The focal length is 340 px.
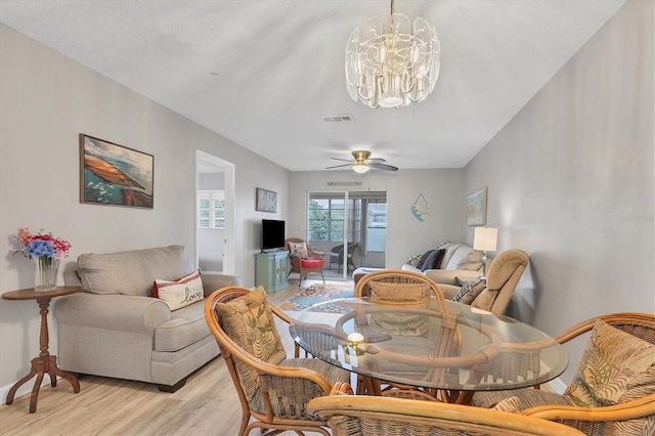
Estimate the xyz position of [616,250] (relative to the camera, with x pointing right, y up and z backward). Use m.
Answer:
(1.66, -0.19, -1.95)

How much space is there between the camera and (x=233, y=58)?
263cm

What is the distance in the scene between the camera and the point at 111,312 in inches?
98.0

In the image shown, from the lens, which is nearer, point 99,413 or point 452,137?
point 99,413

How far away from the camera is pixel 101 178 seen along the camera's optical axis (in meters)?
3.00

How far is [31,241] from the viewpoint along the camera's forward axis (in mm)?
2307

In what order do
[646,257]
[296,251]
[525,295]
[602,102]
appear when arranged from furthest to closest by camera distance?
[296,251]
[525,295]
[602,102]
[646,257]

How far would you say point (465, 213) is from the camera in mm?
6828

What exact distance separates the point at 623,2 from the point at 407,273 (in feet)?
6.93

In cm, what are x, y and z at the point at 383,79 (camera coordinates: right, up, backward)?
(31, 78, -190)

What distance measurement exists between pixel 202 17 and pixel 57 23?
0.99 metres

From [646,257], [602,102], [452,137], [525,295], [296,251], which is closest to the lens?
[646,257]

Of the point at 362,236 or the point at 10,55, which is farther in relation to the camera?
the point at 362,236

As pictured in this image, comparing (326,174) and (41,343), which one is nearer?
(41,343)

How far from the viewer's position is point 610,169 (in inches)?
80.1

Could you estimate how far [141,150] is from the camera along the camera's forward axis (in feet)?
11.3

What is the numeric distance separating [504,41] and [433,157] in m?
3.92

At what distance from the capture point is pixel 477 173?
577 cm

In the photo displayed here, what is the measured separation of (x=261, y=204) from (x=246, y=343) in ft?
15.9

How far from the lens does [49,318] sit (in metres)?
2.62

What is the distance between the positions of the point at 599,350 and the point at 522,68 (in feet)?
7.30

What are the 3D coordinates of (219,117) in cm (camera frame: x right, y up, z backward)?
(-130, 121, -407)

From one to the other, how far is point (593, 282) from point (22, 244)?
385cm
